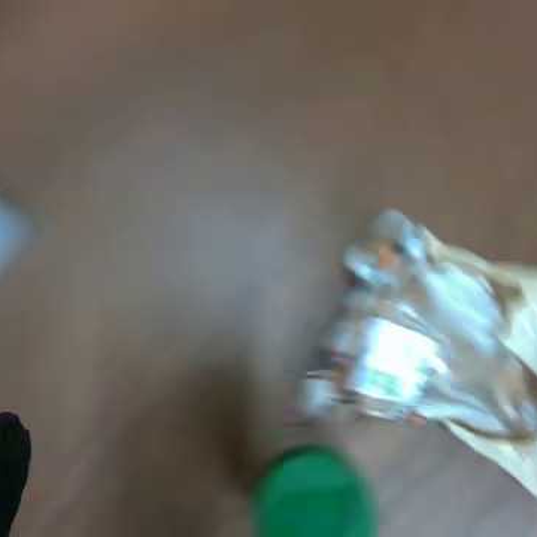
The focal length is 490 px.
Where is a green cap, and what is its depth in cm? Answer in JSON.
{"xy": [315, 504], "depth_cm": 25.2}
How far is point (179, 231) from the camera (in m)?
0.349
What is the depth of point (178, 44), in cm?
36.9
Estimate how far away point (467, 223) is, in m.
0.376
